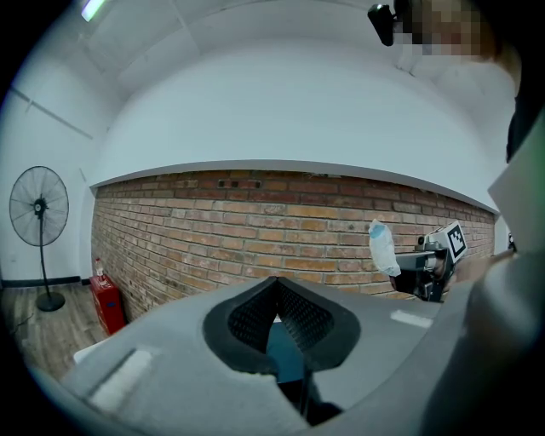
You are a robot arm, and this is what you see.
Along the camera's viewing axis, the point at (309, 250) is 21.1 inches out.
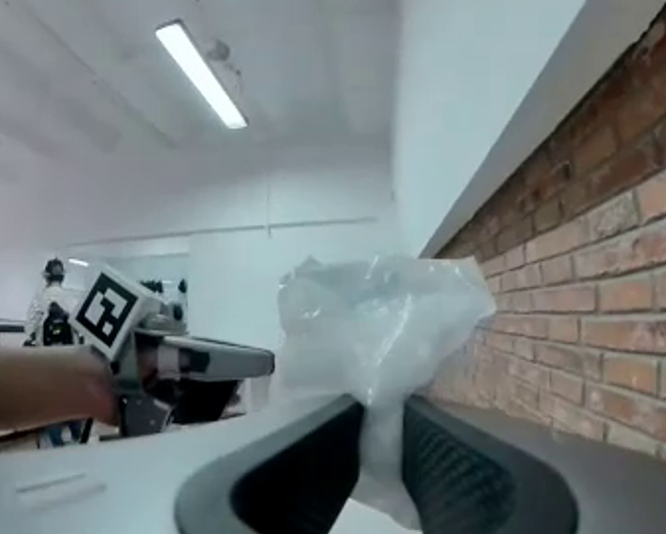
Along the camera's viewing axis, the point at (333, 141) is 131.5 inches out.
